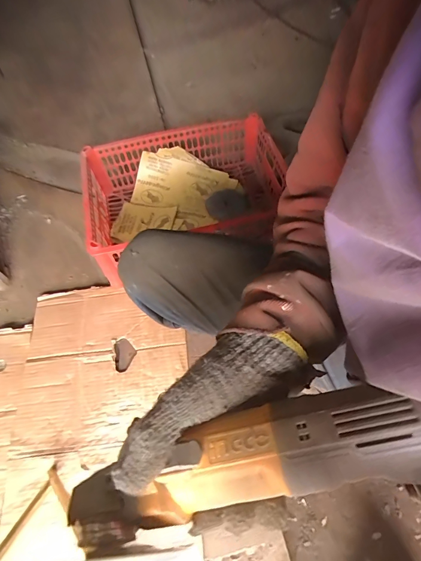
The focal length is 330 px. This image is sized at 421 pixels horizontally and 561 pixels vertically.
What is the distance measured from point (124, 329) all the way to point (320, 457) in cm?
54.7

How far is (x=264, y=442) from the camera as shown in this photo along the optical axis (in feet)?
0.74

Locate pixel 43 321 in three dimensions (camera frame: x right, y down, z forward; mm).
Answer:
(-357, 88, 712)

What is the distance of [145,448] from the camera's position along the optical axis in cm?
22.2

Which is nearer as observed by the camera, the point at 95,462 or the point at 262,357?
the point at 262,357

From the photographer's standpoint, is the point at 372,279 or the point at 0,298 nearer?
the point at 372,279

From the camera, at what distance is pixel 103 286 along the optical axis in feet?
2.48

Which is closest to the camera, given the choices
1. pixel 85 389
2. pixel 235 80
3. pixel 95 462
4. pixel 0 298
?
pixel 95 462

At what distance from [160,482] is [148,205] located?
706 millimetres

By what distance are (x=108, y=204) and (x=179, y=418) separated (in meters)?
0.71

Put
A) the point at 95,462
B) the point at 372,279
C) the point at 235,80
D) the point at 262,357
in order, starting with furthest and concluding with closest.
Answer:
the point at 235,80 > the point at 95,462 > the point at 262,357 > the point at 372,279

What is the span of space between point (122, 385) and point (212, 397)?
0.45 m

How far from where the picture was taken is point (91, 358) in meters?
0.67

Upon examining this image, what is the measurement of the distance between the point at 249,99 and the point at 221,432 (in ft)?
4.60

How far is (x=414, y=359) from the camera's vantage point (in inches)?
7.60

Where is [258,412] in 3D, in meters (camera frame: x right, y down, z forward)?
(0.035, 0.099, 0.247)

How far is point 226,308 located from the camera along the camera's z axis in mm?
464

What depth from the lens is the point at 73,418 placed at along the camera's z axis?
2.027 feet

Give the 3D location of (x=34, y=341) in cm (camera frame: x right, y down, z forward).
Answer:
(-36.5, 12.6, 69.2)

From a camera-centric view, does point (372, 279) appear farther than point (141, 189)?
No

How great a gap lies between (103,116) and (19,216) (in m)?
0.40

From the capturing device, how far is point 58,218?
85.5 cm

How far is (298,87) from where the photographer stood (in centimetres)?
138.9
